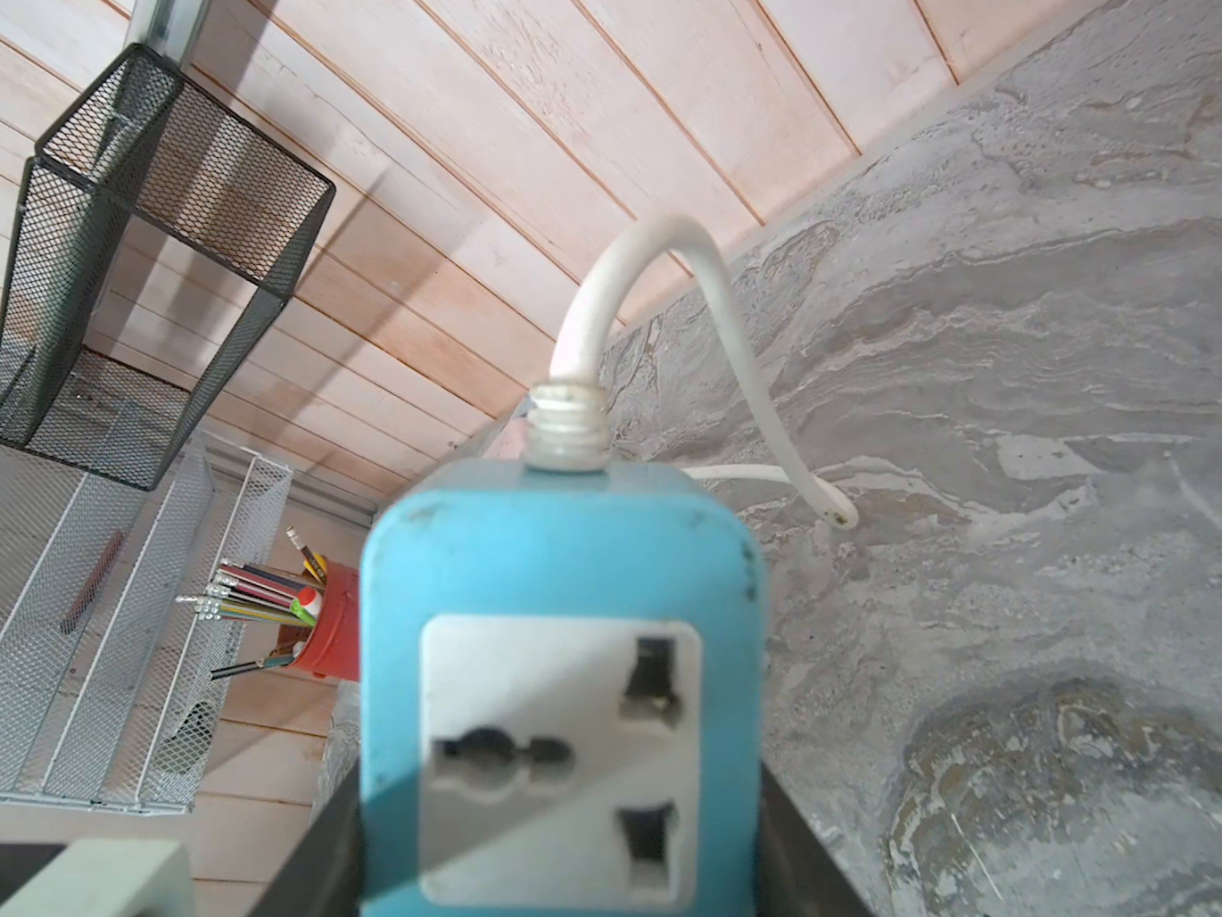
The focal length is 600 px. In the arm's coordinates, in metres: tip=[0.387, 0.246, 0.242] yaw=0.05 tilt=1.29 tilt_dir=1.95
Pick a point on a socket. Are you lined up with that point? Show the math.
Socket: at (560, 755)
Spot straight below the gripper: (1049, 875)
Gap right in the image: about 0.025 m (as if seen from straight overhead; perspective puts the point's pixel left of the landing spot)
Gap up in the image: about -0.005 m (as if seen from straight overhead; perspective puts the point's pixel above the landing spot)
Image right, in the arm's axes = (cos(yaw), sin(yaw)) = (cos(0.05), sin(0.05)) = (0.999, 0.050)
Image up, in the arm's axes = (-sin(yaw), cos(yaw)) = (-0.050, 0.999)
Move = gap right * image right + gap up * image up = 0.025 * (0.999, 0.050) + (-0.005) * (-0.050, 0.999) = (0.025, -0.004) m
New position = tip + move = (0.387, 0.246) + (0.025, -0.004) = (0.412, 0.242) m
Distance to move = sqrt(0.025^2 + (-0.004)^2) = 0.025 m
Lined up (within 0.02 m)? 0.025 >= 0.02, so no
